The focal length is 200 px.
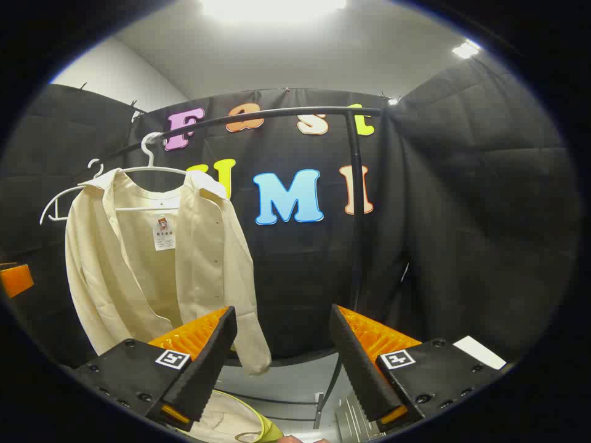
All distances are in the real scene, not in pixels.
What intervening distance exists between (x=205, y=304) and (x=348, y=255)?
2.660 ft

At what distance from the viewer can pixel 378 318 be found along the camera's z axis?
110.9 centimetres

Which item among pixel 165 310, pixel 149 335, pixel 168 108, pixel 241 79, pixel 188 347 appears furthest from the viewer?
pixel 241 79

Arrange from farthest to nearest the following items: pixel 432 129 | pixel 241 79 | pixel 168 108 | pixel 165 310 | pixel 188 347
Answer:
pixel 241 79
pixel 168 108
pixel 432 129
pixel 165 310
pixel 188 347

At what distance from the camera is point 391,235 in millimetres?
1013

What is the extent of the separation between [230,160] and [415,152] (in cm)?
100.2

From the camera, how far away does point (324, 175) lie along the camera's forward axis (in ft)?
3.248

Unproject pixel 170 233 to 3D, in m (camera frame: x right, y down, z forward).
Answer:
(-0.266, 0.028, 0.359)

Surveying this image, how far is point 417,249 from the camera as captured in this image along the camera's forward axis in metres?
0.875

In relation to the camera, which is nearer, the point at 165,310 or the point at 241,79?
the point at 165,310

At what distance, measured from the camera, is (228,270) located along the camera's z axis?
394 mm

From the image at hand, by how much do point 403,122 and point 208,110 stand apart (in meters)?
1.150

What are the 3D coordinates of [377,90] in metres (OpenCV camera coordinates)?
(0.655, -1.149, 1.094)

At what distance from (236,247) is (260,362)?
395 mm

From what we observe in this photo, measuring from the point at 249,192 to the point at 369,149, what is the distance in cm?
73.2

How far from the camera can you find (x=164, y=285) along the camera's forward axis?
0.361 m

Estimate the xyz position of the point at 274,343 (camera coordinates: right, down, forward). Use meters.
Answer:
(-0.118, 0.870, 1.013)

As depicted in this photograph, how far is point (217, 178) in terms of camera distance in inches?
36.47

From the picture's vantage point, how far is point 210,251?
37.1cm

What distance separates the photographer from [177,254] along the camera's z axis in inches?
13.97

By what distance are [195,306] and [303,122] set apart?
42.68 inches

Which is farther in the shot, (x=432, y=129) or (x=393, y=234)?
(x=393, y=234)
